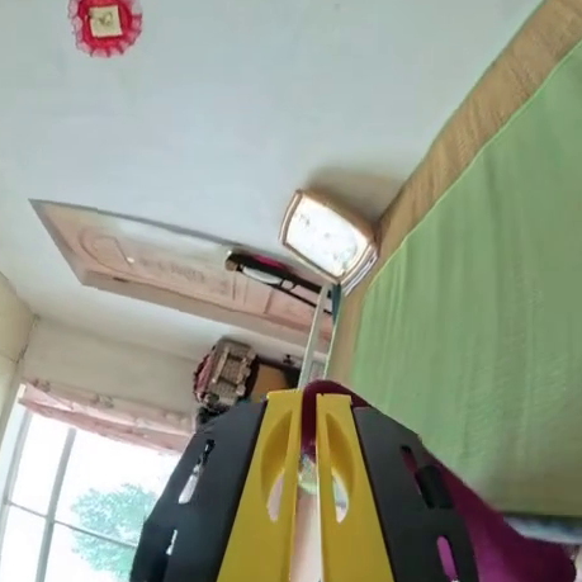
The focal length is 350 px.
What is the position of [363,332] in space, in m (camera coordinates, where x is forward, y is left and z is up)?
(0.987, -0.203, -0.112)

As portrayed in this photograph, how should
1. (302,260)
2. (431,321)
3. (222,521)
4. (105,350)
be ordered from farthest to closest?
(105,350), (302,260), (431,321), (222,521)

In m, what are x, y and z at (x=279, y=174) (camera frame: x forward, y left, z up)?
(1.132, 0.037, 0.372)

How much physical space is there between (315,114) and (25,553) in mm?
3807

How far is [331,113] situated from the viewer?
0.90m

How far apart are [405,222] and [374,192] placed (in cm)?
20.1

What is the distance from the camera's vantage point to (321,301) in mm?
1383

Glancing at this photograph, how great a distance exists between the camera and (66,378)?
2.67 meters

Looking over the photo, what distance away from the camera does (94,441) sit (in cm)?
260.3

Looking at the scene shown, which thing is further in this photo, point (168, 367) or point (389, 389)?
point (168, 367)

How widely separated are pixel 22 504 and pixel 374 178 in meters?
3.63

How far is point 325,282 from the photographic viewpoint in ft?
4.66

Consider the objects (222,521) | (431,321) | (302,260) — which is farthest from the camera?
(302,260)

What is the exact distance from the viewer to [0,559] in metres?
1.96

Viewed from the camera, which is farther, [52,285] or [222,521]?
[52,285]

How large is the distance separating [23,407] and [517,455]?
3.65 meters

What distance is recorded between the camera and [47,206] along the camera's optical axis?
58.11 inches

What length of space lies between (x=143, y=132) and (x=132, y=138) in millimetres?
61

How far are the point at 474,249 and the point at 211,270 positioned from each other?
1.43 m

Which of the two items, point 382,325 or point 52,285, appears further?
point 52,285

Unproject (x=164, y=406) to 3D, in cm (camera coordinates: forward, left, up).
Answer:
(268.9, 105.1, -89.0)

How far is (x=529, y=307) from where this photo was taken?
0.38m

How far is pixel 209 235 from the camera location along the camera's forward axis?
4.936ft
